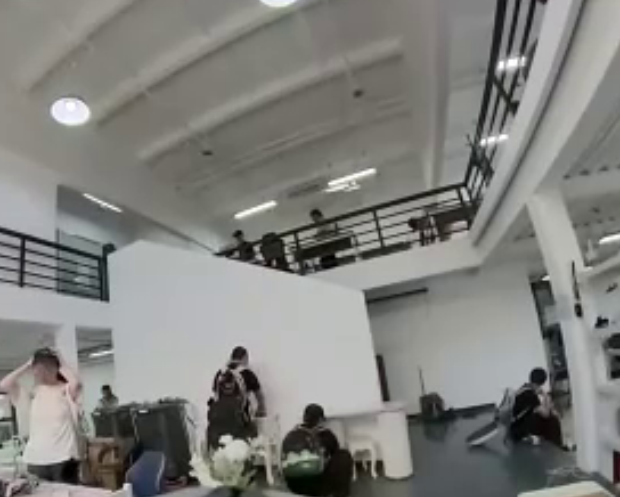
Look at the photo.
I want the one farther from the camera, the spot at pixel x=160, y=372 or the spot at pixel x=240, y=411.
spot at pixel x=160, y=372
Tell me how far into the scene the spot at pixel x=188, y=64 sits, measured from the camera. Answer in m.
5.20
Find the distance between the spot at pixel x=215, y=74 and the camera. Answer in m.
5.56
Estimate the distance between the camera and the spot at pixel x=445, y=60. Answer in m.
4.80
